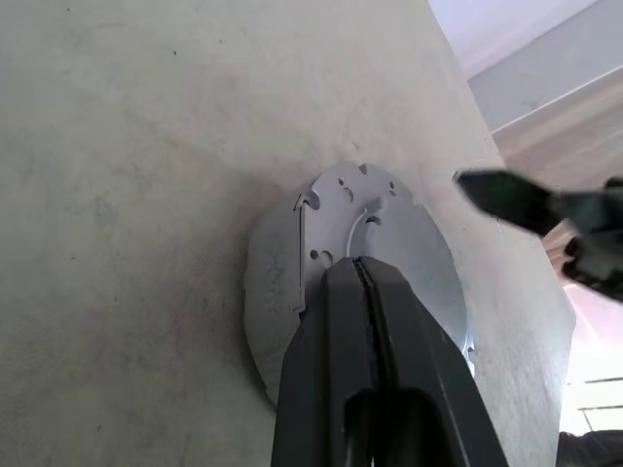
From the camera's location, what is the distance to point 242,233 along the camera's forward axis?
0.13 m

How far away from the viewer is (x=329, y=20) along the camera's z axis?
24.1 centimetres

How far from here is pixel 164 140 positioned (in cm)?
11.6

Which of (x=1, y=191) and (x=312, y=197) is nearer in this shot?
(x=1, y=191)

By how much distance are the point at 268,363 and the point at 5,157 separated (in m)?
0.08

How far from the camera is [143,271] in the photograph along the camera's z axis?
0.10 metres

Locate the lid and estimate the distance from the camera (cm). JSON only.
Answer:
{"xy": [389, 244], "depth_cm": 13.1}

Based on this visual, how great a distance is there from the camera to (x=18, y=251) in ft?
0.26

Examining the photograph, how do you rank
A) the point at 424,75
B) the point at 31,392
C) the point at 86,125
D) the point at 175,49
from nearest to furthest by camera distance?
the point at 31,392, the point at 86,125, the point at 175,49, the point at 424,75

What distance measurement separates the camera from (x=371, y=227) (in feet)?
0.41

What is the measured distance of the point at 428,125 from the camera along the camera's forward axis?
325 mm

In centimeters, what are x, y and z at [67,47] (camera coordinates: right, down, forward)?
(-6.5, -5.0, 10.1)

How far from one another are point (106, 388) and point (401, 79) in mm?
307

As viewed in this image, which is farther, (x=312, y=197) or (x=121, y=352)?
(x=312, y=197)

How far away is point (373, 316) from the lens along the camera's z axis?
7.0 centimetres

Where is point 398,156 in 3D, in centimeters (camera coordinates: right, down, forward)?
(5.7, -5.2, 25.1)

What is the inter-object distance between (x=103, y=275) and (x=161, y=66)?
74 mm

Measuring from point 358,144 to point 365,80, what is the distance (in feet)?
0.22
